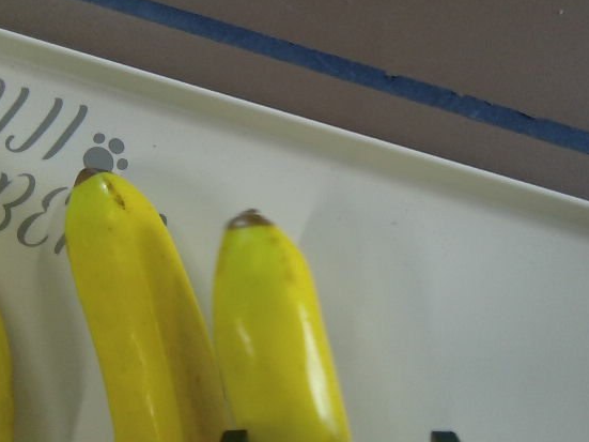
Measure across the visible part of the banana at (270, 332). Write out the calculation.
True size ≈ 3.5 cm
Edges: (214, 346), (321, 320)
Size in the image = √((321 − 214)² + (346 − 320)²) = 110 px
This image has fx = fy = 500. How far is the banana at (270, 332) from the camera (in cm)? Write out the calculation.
Depth = focal length × true size ÷ size in the image = 500 × 3.5 ÷ 110 = 15.9 cm
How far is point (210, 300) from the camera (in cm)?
20.4
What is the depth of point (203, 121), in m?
0.22
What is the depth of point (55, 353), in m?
0.20
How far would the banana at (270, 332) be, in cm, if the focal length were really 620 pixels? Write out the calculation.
Depth = focal length × true size ÷ size in the image = 620 × 3.5 ÷ 110 = 19.7 cm
